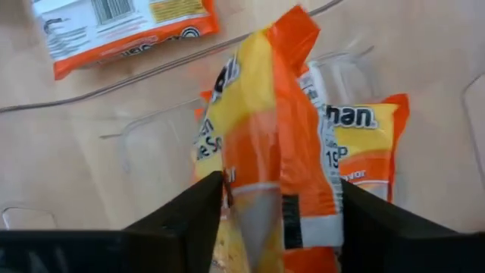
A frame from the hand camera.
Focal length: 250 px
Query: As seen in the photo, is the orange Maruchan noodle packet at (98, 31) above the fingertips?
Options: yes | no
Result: yes
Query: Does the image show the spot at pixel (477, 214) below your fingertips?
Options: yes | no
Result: yes
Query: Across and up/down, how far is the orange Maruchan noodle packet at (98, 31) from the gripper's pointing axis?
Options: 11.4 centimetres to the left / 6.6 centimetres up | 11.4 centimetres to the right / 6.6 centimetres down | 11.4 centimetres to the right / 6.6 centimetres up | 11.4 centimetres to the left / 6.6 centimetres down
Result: 11.4 centimetres to the left / 6.6 centimetres up
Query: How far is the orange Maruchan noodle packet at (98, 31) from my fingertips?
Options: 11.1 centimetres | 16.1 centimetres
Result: 16.1 centimetres
